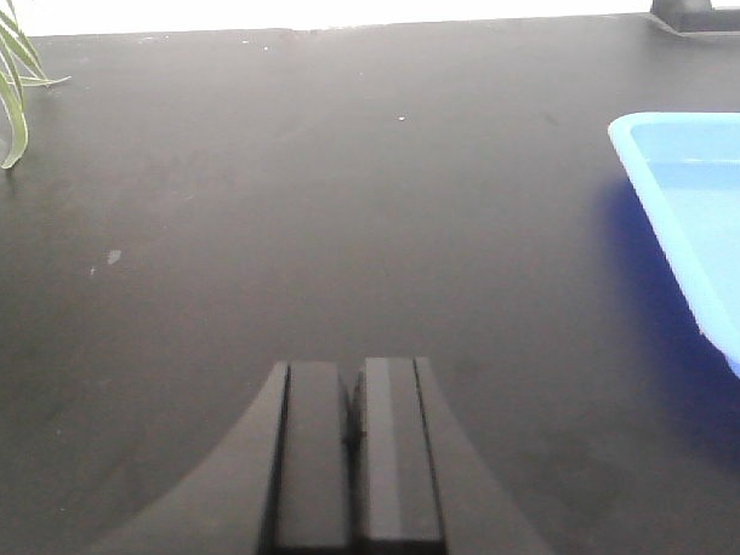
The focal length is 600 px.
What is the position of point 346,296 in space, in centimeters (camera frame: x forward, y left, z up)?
(34.0, 1.3, -1.1)

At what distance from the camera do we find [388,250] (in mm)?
373

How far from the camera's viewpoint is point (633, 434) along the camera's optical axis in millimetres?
264

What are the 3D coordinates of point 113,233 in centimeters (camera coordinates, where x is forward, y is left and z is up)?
(39.7, 17.2, 3.0)

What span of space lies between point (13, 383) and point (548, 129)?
420mm

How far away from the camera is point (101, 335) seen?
1.051 ft

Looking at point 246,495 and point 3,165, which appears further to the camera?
point 3,165

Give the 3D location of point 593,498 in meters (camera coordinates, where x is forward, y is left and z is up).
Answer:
(0.241, -0.087, -0.086)

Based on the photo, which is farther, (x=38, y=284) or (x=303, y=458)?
(x=38, y=284)

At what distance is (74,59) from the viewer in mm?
680

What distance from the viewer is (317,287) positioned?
0.346 m

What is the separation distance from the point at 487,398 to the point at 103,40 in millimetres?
690

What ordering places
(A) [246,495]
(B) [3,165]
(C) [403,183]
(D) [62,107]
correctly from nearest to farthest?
(A) [246,495] → (C) [403,183] → (B) [3,165] → (D) [62,107]

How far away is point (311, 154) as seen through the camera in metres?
0.478

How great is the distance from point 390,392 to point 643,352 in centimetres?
23.8

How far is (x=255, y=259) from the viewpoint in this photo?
1.213 feet

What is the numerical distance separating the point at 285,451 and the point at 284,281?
0.870 ft

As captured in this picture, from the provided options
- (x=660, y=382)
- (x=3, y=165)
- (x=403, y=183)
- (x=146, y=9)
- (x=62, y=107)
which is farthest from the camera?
(x=146, y=9)

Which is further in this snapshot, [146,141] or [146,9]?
[146,9]

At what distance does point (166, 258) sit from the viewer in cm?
37.4

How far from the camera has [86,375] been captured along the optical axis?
298 millimetres

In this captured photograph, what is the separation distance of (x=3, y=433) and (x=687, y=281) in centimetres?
32.6

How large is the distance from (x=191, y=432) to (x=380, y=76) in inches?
17.48
